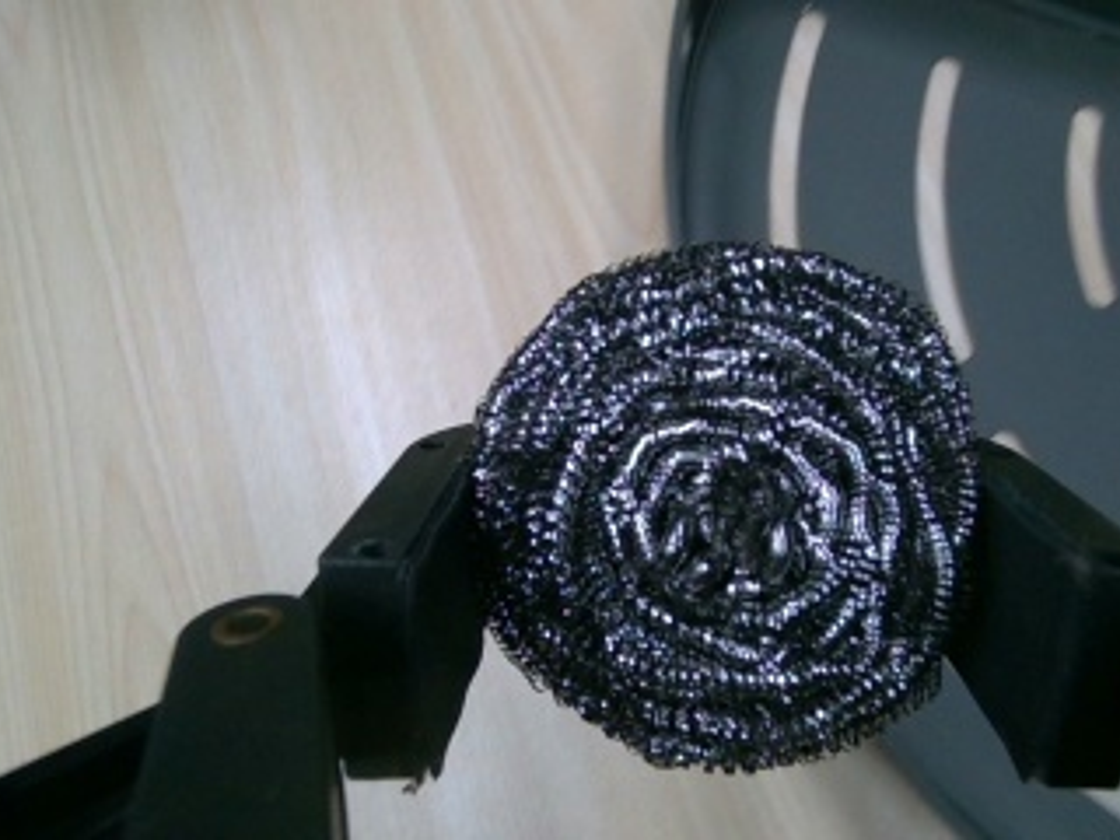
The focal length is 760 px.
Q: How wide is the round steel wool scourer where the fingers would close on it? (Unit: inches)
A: 1.8 in
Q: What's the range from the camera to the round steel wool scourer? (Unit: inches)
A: 2.6 in
